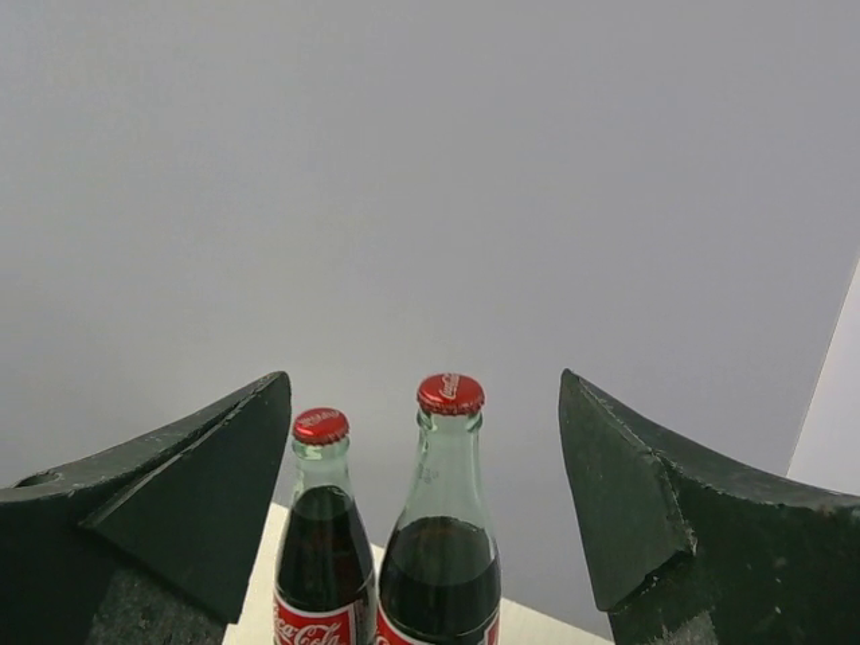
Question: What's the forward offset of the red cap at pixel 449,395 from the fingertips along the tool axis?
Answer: 0.035 m

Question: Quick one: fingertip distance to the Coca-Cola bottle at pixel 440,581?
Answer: 0.132 m

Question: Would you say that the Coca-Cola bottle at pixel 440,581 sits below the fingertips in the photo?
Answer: yes

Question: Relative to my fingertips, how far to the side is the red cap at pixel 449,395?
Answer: 0.009 m to the right

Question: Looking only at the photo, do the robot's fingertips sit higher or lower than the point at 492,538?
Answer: higher

